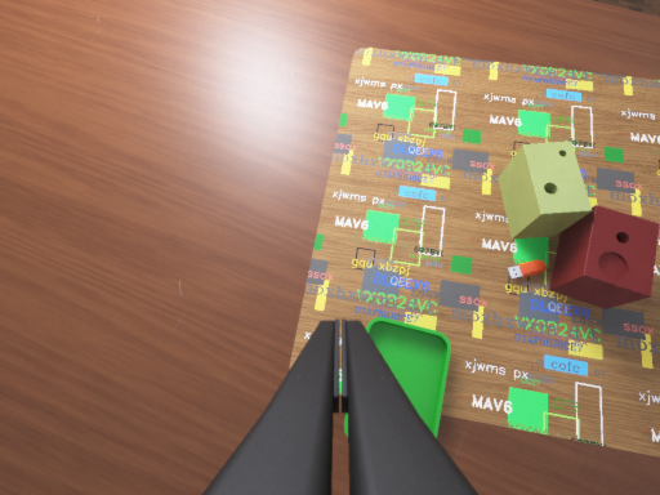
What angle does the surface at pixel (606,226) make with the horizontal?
0 degrees.

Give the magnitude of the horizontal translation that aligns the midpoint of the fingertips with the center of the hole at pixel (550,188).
24.9cm.

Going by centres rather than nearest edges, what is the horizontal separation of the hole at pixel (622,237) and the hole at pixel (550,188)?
7.6cm.

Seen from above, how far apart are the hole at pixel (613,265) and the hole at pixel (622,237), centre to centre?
3.0cm.

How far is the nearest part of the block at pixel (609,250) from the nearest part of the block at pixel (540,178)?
0.5cm.

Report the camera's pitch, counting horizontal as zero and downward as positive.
71 degrees.

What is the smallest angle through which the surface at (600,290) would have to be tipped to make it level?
90 degrees.

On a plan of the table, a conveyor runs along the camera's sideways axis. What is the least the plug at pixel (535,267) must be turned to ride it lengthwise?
14 degrees.

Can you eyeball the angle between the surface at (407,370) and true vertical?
90 degrees.

